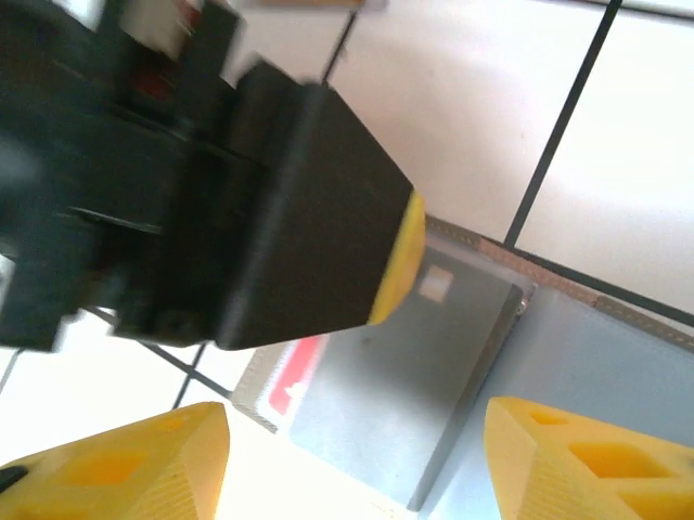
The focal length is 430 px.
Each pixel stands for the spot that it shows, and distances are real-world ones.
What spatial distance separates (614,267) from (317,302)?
10.9 cm

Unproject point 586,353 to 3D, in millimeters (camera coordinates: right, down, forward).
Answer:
(78, 29, 139)

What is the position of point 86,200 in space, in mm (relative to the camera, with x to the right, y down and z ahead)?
(-38, -9, 63)

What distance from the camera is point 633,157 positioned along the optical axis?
0.148m

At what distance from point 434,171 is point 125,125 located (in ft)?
0.411

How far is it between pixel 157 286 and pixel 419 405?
101mm

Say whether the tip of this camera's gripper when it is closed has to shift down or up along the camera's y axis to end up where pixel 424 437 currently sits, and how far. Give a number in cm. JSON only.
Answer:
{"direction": "down", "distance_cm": 2.6}

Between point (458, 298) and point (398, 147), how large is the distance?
0.067 metres

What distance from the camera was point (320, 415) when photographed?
0.531ft

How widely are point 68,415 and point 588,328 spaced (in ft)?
0.747

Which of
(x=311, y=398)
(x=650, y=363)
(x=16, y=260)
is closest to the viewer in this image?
(x=16, y=260)

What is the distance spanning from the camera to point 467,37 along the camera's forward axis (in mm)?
172

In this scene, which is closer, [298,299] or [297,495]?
[298,299]

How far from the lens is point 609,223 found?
147 millimetres

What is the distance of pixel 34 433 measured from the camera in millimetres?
208

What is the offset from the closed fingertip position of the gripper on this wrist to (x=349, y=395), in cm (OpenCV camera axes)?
(-0.1, 1.5, 6.6)

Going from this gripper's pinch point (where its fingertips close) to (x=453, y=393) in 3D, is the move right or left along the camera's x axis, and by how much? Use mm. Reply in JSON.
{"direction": "right", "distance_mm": 35}

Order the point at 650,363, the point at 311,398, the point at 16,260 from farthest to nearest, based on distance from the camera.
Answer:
the point at 311,398 > the point at 650,363 > the point at 16,260

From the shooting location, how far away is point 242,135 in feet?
0.280

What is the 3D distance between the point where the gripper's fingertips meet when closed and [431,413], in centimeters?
6.5

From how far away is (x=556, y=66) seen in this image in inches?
6.31

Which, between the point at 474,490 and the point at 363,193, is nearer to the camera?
the point at 363,193

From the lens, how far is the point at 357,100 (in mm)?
183

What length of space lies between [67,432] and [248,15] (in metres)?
0.218

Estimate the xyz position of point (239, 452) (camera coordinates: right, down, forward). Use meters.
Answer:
(-0.044, 0.077, 0.175)

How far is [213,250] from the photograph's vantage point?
9.0 cm

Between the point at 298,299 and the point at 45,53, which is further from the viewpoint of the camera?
the point at 298,299
